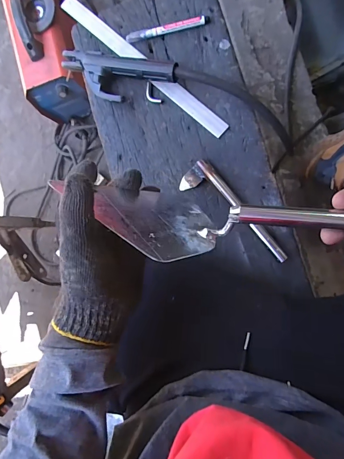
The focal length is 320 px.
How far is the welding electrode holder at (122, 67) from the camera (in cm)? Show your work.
Edge pixels: (62, 65), (174, 82)
Real span parallel to the image plane ≈ 17.8 cm
Span in the image = √((174 − 62)² + (82 − 65)²) = 113 px
Distance = focal length × real span / span in the image = 320 × 17.8 / 113 = 50.4 cm
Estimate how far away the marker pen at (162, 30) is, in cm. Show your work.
Edge pixels: (125, 39), (209, 19)
Real span parallel to the image plane ≈ 13.8 cm
Span in the image = √((209 − 125)² + (39 − 19)²) = 86 px
Distance = focal length × real span / span in the image = 320 × 13.8 / 86 = 51.3 cm
